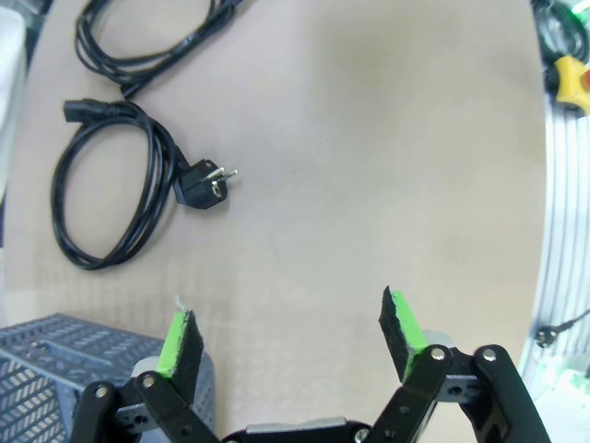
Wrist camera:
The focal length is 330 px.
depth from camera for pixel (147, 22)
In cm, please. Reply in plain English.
Pixel (147, 22) appears at a camera distance of 28.0 cm.
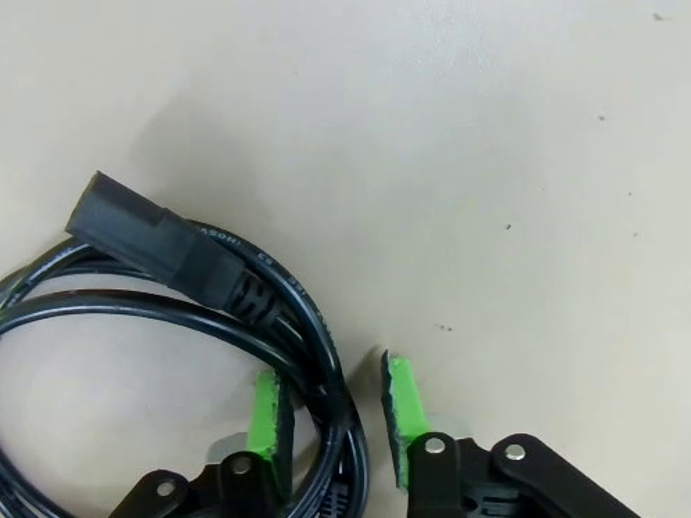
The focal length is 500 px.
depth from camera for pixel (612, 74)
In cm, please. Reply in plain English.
Pixel (612, 74) appears at a camera distance of 13.4 cm.
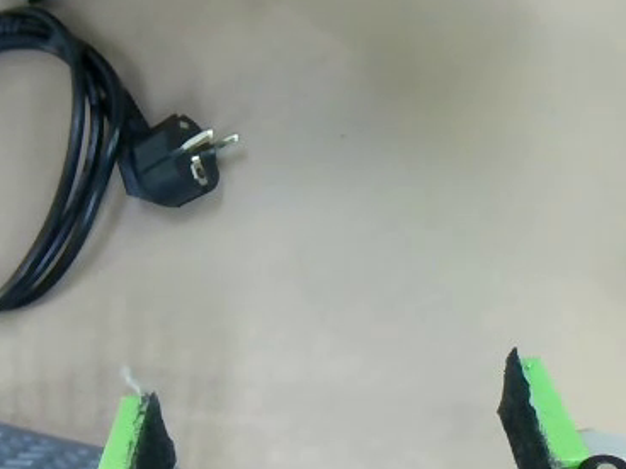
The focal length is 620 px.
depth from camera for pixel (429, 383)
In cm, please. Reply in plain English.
Pixel (429, 383) appears at a camera distance of 27.7 cm.
